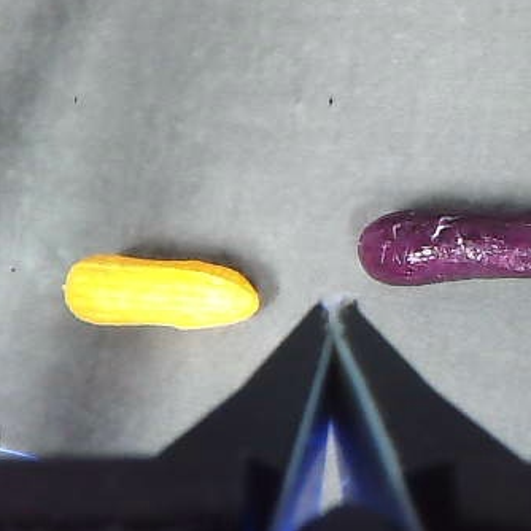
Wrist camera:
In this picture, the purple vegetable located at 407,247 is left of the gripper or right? Right
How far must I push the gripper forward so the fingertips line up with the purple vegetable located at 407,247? 22.5cm
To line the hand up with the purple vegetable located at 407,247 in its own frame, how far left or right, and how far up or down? 3.6cm to the right / 9.7cm down
